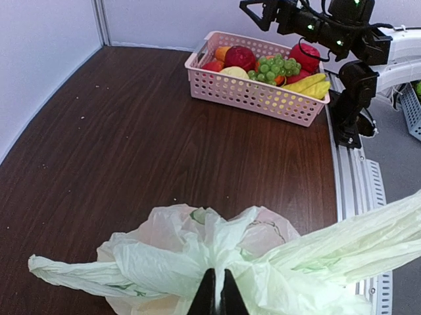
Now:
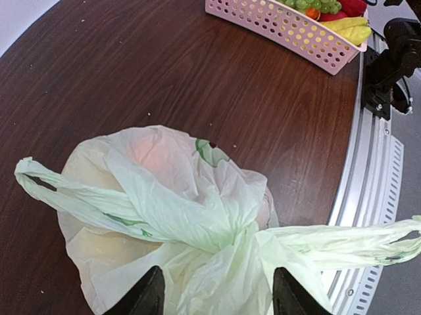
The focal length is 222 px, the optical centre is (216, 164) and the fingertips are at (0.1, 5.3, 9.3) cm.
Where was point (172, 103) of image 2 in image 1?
[191, 186]
